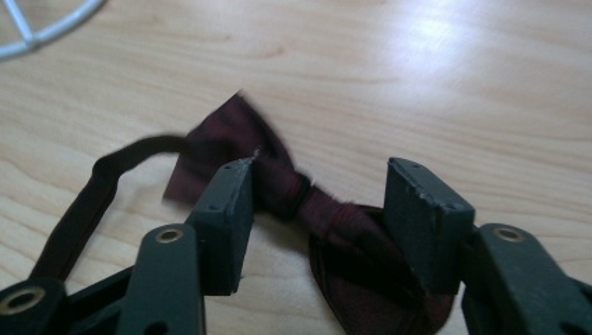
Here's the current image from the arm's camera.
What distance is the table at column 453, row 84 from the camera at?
Its depth is about 0.159 meters.
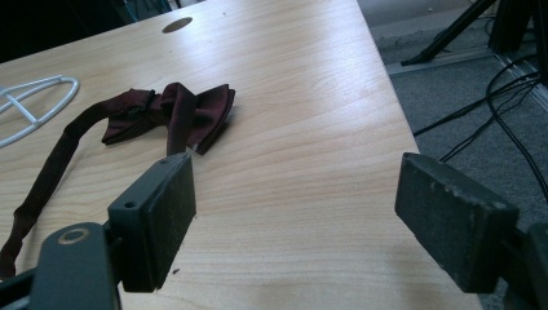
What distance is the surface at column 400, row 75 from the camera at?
Its depth is about 1.184 meters.
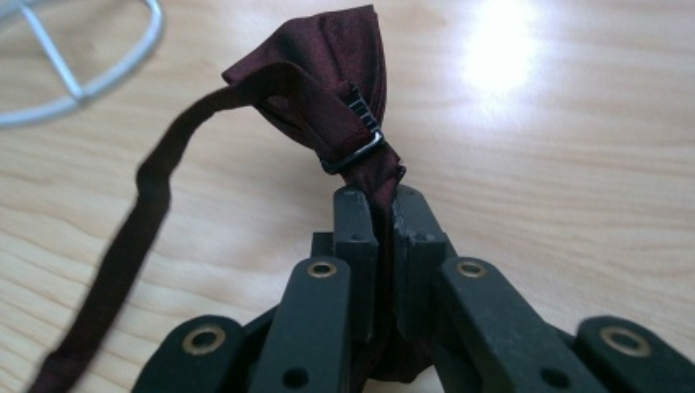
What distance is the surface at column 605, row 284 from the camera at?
Its depth is about 0.125 meters.
